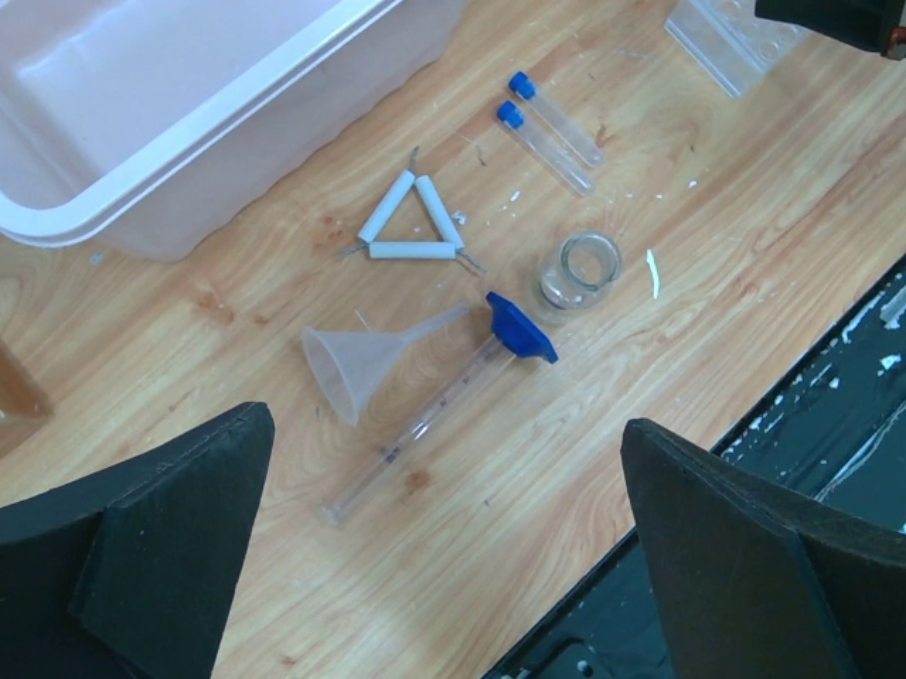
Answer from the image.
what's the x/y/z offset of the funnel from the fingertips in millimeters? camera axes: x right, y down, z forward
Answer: (-57, -12, 215)
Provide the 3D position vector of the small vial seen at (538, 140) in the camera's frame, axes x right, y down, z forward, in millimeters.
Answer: (63, -140, 416)
